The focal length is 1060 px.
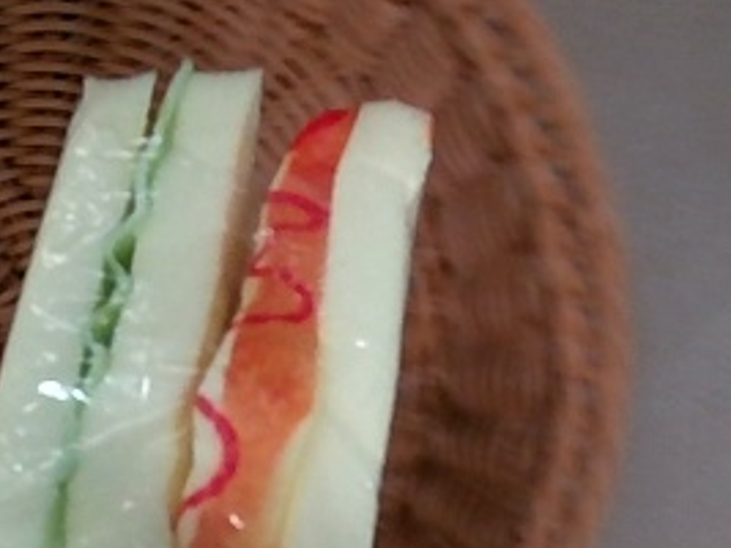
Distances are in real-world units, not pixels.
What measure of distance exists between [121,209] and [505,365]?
145 mm

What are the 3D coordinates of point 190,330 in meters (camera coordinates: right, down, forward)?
(-0.023, 0.007, 0.134)

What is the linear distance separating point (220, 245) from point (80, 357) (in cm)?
2.4

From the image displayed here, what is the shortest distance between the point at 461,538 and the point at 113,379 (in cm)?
16.1

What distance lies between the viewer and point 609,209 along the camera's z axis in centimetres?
24.9

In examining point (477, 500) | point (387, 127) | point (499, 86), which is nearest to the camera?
point (387, 127)

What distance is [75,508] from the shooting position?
0.124 m

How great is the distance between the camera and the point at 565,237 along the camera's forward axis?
0.250m

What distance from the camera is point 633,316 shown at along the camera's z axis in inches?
11.98

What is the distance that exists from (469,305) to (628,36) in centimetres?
8.3

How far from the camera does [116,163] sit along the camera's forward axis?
0.149 m

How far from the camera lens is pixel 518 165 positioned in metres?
0.249

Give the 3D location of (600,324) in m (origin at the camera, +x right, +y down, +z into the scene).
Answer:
(0.054, 0.012, 0.250)

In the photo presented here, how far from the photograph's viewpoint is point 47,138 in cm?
29.2

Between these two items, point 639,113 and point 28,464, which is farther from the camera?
point 639,113

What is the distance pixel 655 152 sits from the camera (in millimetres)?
297

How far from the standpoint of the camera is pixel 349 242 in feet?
0.462

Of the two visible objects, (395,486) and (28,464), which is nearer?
(28,464)

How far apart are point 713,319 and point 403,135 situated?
0.181m

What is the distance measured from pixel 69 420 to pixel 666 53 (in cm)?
21.5

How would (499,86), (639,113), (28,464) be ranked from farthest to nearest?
(639,113), (499,86), (28,464)

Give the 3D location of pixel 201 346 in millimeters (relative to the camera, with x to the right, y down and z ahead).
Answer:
(-21, 9, 134)

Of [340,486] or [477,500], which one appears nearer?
[340,486]
